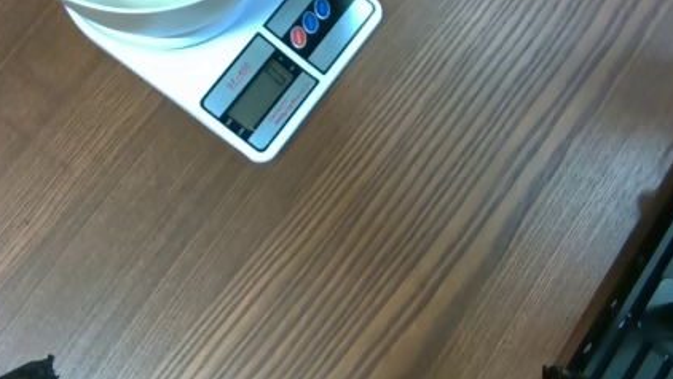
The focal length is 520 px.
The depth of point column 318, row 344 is 14in.
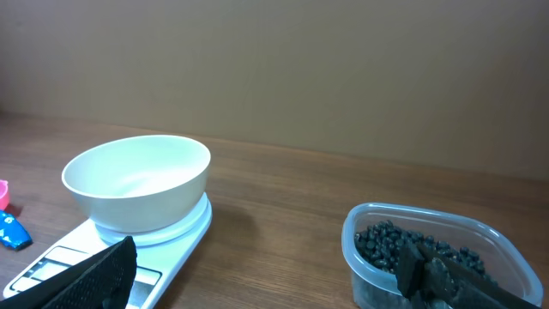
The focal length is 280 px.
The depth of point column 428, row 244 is 12in.
